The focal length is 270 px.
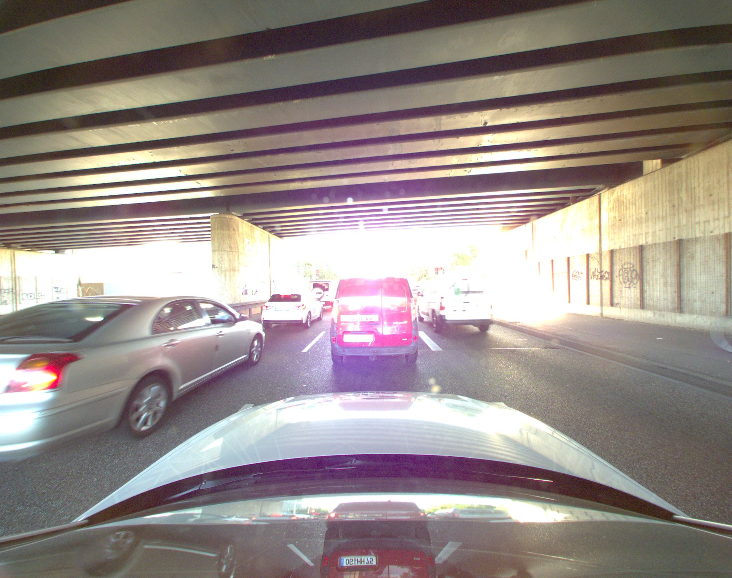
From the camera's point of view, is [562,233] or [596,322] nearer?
[596,322]

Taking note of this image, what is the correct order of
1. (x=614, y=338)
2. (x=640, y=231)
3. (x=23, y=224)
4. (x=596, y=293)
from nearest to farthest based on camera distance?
(x=614, y=338), (x=640, y=231), (x=596, y=293), (x=23, y=224)

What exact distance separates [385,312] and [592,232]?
10.2 m

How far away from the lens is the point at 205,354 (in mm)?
3748

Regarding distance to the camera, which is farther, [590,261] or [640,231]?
[590,261]

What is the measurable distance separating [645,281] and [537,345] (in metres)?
4.95

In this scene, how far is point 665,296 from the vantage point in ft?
26.1

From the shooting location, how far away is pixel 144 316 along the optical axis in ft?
9.81

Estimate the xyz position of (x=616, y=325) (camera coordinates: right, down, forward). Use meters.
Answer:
(7.39, 1.14, 8.24)

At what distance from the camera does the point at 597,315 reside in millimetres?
10405

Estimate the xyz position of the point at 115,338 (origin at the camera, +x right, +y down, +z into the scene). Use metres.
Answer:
(-2.44, 0.48, 2.62)

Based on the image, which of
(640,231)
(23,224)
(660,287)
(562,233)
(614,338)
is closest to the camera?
(614,338)

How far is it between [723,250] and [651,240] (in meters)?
1.82

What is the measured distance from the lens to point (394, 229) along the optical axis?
18949mm

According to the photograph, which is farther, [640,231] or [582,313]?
[582,313]

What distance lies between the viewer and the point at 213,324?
4.44 meters

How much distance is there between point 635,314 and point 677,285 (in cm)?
163

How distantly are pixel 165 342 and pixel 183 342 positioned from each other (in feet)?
0.86

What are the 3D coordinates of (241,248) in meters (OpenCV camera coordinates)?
(-6.26, -1.85, 13.20)

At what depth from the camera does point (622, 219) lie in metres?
9.32

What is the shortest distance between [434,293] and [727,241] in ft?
23.1

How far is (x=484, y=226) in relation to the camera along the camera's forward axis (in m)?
18.2

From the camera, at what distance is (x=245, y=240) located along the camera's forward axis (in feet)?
45.0
